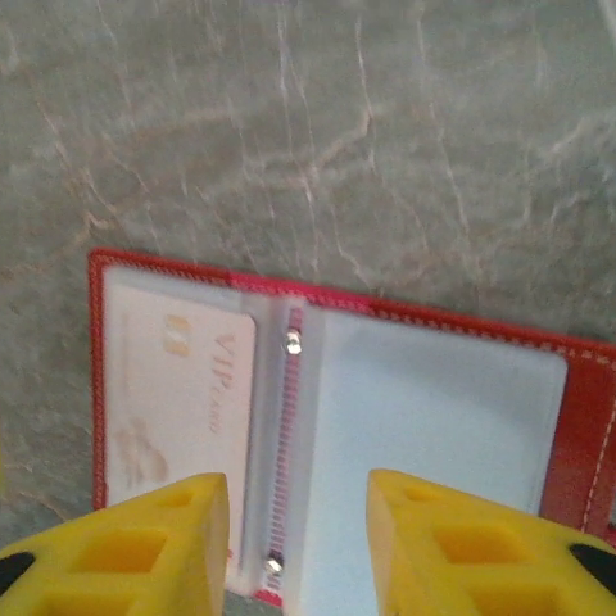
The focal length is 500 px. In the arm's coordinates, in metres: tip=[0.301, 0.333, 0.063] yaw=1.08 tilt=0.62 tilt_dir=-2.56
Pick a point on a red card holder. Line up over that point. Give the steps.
Red card holder: at (347, 327)
Going straight down, the gripper lands at: (383, 415)
Offset right in the picture ≈ -0.010 m
Offset up in the picture ≈ 0.022 m
Picture right, in the arm's axes = (cos(yaw), sin(yaw)) = (cos(1.08), sin(1.08)) = (0.471, 0.882)
Picture up, in the arm's axes = (-sin(yaw), cos(yaw)) = (-0.882, 0.471)
Move = offset right × picture right + offset up × picture up = -0.010 × (0.471, 0.882) + 0.022 × (-0.882, 0.471) = (-0.024, 0.002) m
Target = tip + move = (0.301, 0.333) + (-0.024, 0.002) = (0.277, 0.335) m
Distance to move = √((-0.024)² + 0.002²) = 0.024 m
Lined up already (within 0.02 m)? 0.024 ≥ 0.02, so no
